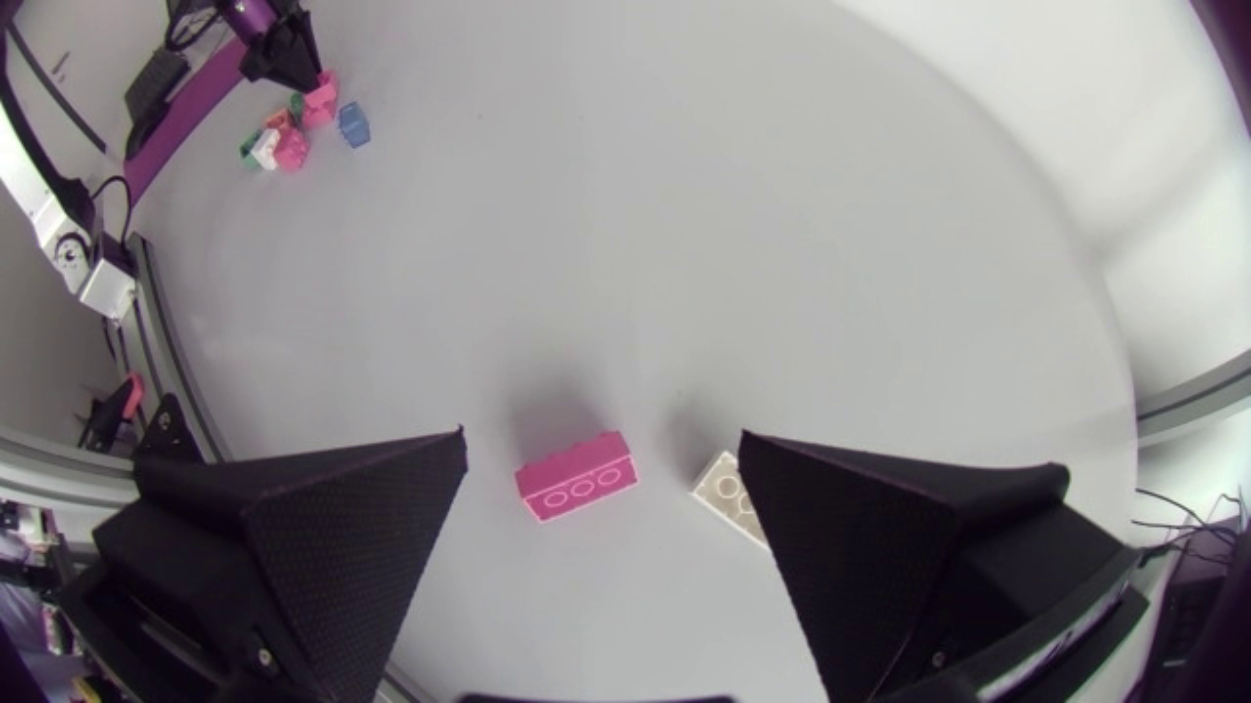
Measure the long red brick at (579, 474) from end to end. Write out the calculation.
Physical size: about 6.1 cm
Edges: (523, 498), (630, 454)
Apparent size = sqrt((630 - 523)^2 + (498 - 454)^2) = 116 px
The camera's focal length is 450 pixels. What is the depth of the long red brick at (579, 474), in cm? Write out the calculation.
Depth = focal length * physical size / apparent size = 450 * 6.1 / 116 = 23.7 cm
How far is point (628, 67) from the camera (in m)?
0.375
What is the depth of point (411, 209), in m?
0.318
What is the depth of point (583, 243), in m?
0.308
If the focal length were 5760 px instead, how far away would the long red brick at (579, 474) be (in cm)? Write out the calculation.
Depth = focal length * physical size / apparent size = 5760 * 6.1 / 116 = 302.9 cm
